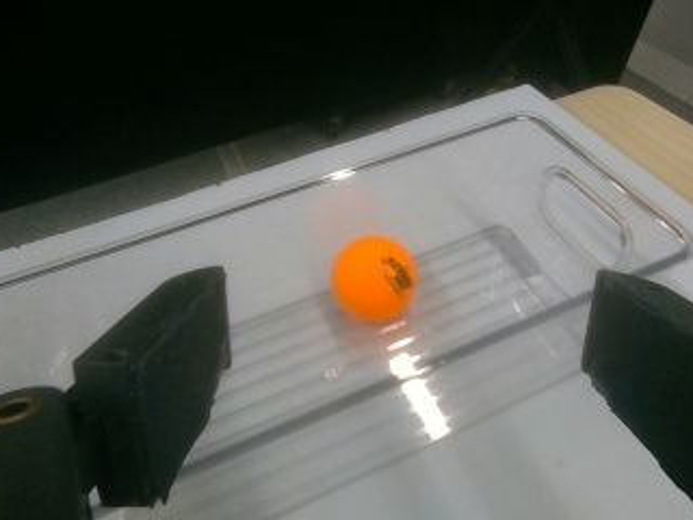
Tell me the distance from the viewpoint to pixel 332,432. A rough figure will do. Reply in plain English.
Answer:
199mm, roughly.
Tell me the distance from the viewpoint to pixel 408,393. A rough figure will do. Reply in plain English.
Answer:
206mm, roughly.
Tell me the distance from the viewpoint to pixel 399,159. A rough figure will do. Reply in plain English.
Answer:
314mm, roughly.
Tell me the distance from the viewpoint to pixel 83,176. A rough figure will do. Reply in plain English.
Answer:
933mm, roughly.
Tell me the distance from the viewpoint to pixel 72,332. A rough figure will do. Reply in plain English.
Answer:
240mm, roughly.
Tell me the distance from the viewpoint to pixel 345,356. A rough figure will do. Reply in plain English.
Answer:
222mm, roughly.
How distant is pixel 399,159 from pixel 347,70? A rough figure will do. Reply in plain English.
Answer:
Best guess: 811mm.
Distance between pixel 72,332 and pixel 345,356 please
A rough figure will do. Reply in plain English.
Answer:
Roughly 139mm in a straight line.
